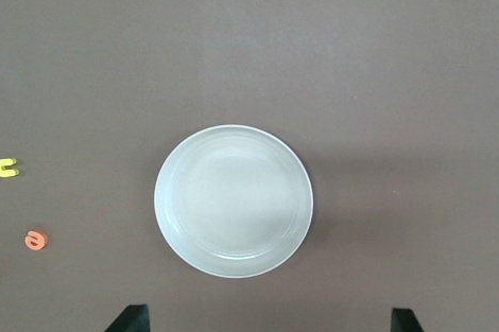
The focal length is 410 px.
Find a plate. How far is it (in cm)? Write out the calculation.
Location: (233, 191)
Edge pixels: (154, 201), (312, 201)
Apparent span = 312 - 154 = 158 px
Actual span ≈ 19.9 cm
Depth = focal length · actual span / apparent span = 410 · 19.9 / 158 = 51.6 cm
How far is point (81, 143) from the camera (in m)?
0.525
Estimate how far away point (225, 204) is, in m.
0.534
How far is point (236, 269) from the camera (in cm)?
53.8
